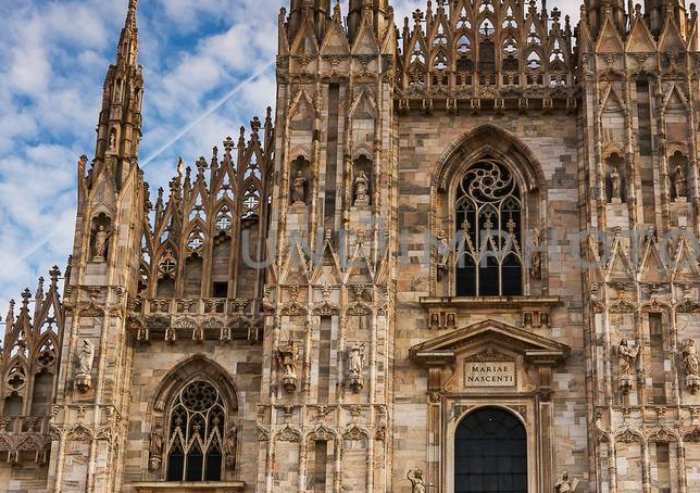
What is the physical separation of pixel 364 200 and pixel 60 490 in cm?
936

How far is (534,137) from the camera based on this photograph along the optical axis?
35.8 m

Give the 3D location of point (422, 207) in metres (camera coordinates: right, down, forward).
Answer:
(1.76, -0.94, 35.33)

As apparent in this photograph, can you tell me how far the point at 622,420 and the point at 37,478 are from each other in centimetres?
1303

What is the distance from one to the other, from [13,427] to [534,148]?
13.9 m

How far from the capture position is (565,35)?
3673cm

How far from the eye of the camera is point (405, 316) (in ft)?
112

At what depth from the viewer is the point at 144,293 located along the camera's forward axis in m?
34.6

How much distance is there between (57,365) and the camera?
3414 centimetres

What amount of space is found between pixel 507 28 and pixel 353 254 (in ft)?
25.8

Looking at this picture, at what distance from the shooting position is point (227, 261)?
1388 inches

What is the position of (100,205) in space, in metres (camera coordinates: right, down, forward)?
(-5.82, -0.96, 34.83)

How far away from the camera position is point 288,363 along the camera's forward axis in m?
32.4

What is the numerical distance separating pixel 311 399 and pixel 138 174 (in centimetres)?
744

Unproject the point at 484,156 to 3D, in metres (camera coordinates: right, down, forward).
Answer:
(3.35, -2.24, 36.09)

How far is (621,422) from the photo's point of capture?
31.2 m

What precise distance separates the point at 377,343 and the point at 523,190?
5.85 meters

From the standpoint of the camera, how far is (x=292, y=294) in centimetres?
3315
